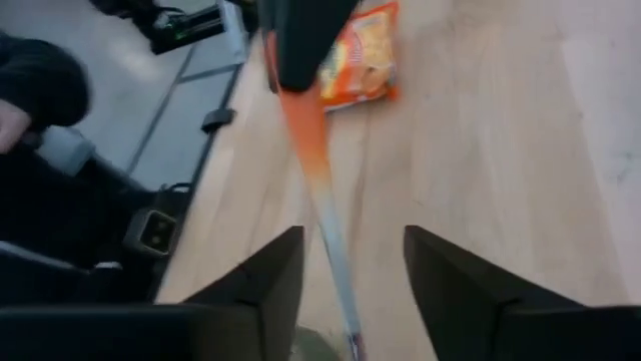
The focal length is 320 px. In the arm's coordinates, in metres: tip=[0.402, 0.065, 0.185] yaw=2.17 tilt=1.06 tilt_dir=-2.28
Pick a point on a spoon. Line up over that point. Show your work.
Spoon: pixel (315, 170)
Spot straight below the gripper: (434, 338)
Gap right in the image ≈ -0.007 m
Gap up in the image ≈ 0.019 m
Image right, in the arm's axes = (cos(yaw), sin(yaw)) = (cos(2.17), sin(2.17)) = (-0.564, 0.826)
Image up, in the arm's axes = (-sin(yaw), cos(yaw)) = (-0.826, -0.564)
Move = gap right × image right + gap up × image up = -0.007 × (-0.564, 0.826) + 0.019 × (-0.826, -0.564) = (-0.012, -0.016) m
Target = tip + move = (0.402, 0.065) + (-0.012, -0.016) = (0.390, 0.049) m
Length of the move = √((-0.012)² + (-0.016)²) = 0.02000 m
Lined up to begin with (within 0.02 m)? 0.02000 ≥ 0.02, so no
